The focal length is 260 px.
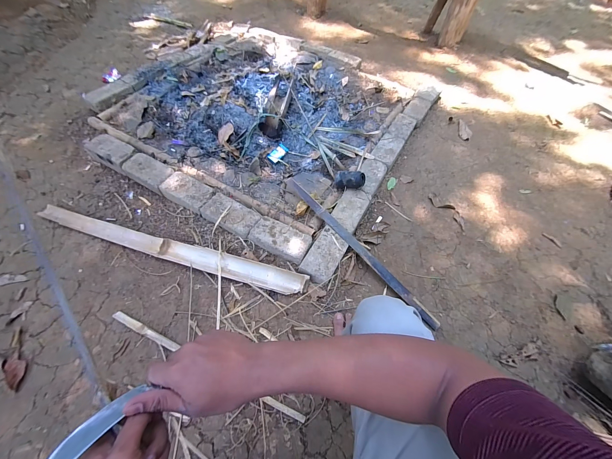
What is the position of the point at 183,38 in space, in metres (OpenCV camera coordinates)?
(-0.825, -1.283, 1.742)

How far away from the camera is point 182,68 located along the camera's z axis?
150.5 cm

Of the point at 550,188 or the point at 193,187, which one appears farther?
the point at 550,188

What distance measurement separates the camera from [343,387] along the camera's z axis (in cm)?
27.8

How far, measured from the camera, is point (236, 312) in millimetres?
820

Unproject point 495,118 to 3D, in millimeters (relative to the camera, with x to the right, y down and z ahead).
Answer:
(1145, -669, 1562)

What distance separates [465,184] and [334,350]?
121.3cm

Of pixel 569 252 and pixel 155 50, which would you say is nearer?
pixel 569 252

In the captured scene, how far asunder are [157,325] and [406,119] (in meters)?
1.441

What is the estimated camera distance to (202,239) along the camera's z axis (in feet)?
3.141

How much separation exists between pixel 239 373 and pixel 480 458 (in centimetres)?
22.6

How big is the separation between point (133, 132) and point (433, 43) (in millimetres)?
2329

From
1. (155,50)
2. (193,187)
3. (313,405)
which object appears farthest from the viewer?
(155,50)

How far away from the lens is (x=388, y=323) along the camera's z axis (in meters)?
0.355

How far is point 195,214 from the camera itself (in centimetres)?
97.4

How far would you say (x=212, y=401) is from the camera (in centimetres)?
27.0

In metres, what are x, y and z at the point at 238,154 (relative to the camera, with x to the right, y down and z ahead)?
(-0.321, -0.353, 1.227)

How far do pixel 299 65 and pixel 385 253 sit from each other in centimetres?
139.2

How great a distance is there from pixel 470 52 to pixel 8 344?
3.136 metres

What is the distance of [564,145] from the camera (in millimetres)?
1445

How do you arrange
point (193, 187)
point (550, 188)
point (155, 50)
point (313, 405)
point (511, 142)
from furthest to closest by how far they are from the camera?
point (155, 50)
point (511, 142)
point (550, 188)
point (193, 187)
point (313, 405)

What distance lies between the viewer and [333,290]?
33.14 inches

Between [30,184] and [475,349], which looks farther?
[30,184]
